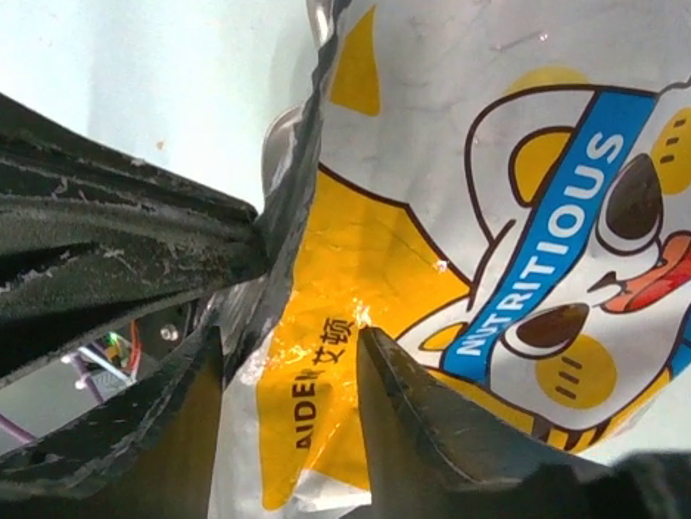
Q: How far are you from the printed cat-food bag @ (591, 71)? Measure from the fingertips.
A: 91 millimetres.
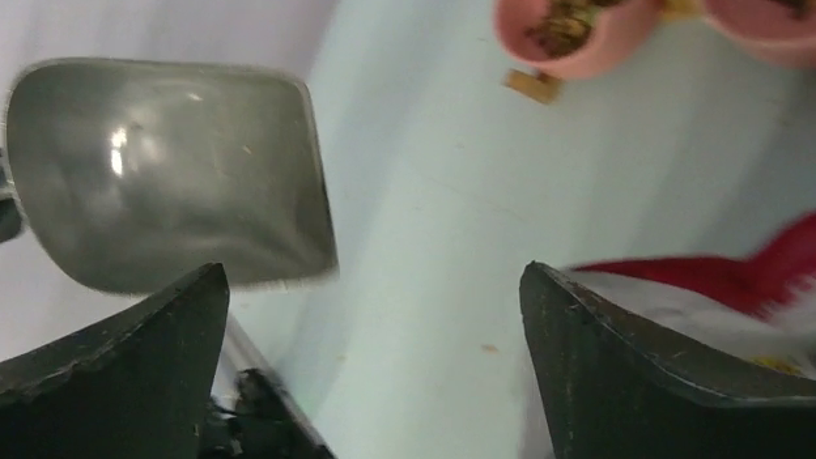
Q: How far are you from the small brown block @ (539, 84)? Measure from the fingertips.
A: 358 millimetres.
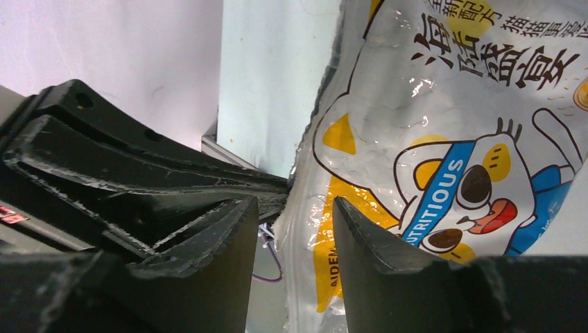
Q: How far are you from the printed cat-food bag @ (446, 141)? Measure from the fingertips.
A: 85 millimetres.
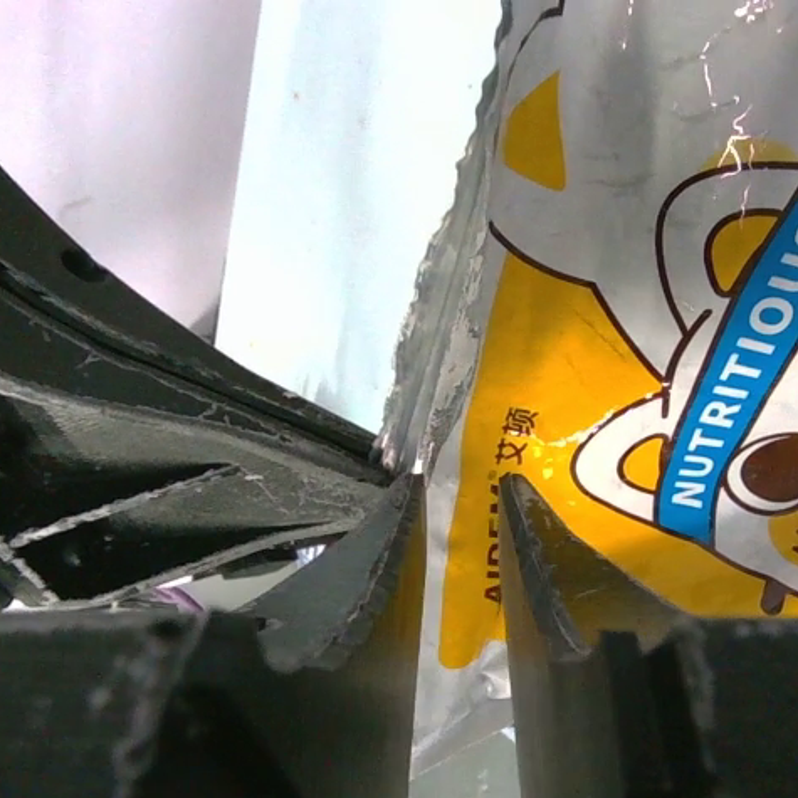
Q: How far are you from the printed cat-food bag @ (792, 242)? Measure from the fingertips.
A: 88 millimetres.
